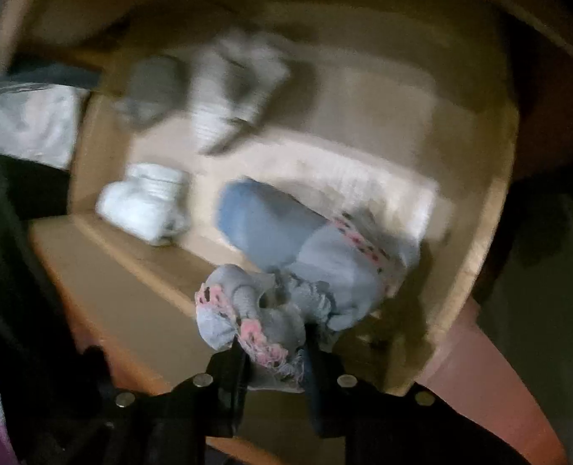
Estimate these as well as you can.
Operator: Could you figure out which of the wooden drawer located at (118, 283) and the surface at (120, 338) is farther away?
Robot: the wooden drawer located at (118, 283)
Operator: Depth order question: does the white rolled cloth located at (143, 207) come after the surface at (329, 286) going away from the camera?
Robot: yep
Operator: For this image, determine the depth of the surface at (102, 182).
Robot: around 25.5 centimeters
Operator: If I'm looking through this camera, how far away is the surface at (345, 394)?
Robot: around 6.5 centimeters
